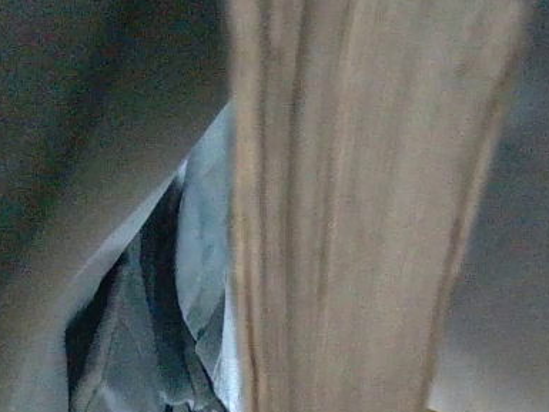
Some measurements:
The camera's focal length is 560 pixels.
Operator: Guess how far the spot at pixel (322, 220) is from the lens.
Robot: 5.1 cm.
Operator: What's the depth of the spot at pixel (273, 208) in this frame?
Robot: 5.1 cm.
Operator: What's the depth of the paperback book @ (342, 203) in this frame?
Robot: 5.0 cm.
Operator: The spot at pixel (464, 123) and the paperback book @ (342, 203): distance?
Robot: 1.3 cm.
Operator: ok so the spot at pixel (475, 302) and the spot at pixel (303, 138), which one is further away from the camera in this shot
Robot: The spot at pixel (475, 302).
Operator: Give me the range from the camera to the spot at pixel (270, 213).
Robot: 5.1 cm.
